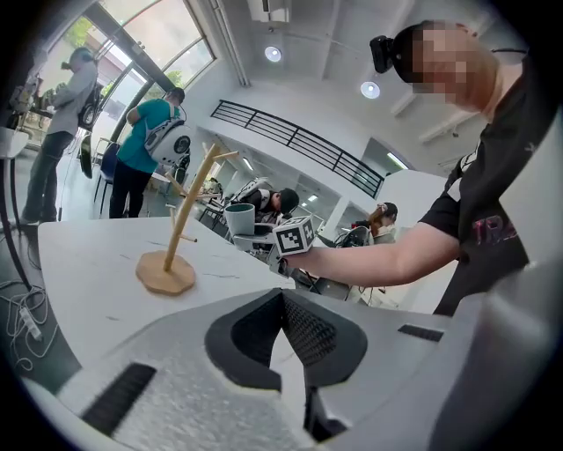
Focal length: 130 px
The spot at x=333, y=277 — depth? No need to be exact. 0.3 metres
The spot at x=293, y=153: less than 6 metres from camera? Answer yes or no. Yes
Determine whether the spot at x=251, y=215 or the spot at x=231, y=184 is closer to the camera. The spot at x=251, y=215
